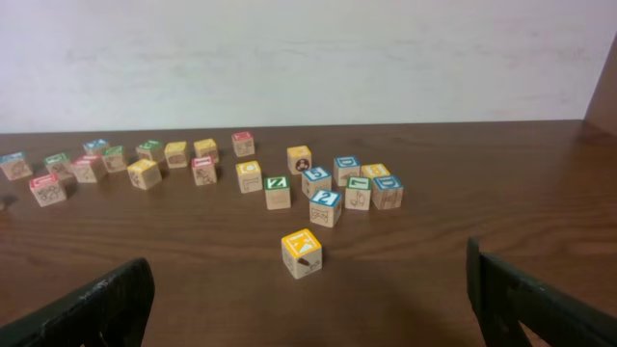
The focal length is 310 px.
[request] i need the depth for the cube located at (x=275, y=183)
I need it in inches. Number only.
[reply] 15.4
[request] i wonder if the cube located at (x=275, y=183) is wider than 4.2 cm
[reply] no
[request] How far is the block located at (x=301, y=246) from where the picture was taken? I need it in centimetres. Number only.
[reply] 29.7
